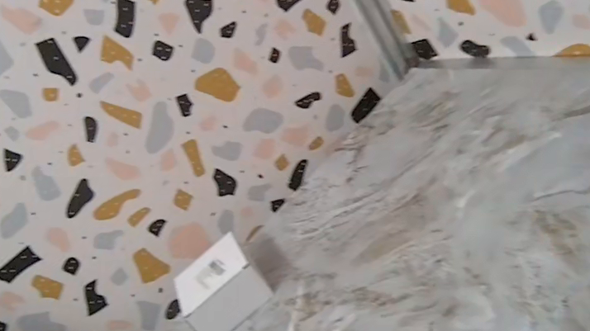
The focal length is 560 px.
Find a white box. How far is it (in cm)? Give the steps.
Pixel: (225, 290)
Edge pixels: (187, 318), (250, 264)
Span in the image = √((250 - 187)² + (318 - 264)²) = 83 px
Physical span ≈ 8.8 cm
Depth = focal length · physical span / span in the image = 560 · 8.8 / 83 = 59.4 cm
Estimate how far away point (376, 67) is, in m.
0.849
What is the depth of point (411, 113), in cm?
71.1
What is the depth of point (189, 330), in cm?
67.9
